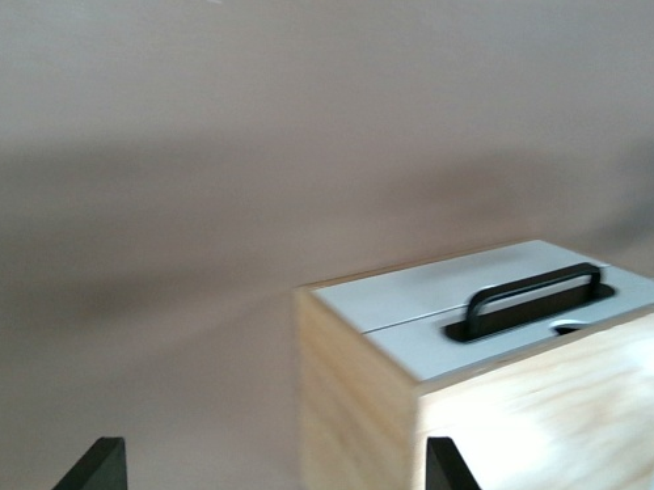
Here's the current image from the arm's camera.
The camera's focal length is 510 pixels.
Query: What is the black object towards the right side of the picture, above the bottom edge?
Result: A handle.
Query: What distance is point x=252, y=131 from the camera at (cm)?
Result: Approx. 45.1 centimetres.
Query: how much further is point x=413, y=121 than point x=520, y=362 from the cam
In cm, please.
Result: Approx. 14.3 centimetres.
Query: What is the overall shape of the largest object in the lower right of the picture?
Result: Rectangular and box-like.
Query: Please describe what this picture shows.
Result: The picture shows a light wooden box with a pale grey top and a black handle, set against a plain brownish-grey background, with the dark tips of a gripper visible at the bottom edge.
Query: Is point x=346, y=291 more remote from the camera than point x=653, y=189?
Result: No.
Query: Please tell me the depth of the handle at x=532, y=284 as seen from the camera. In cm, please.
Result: Approx. 43.7 centimetres.
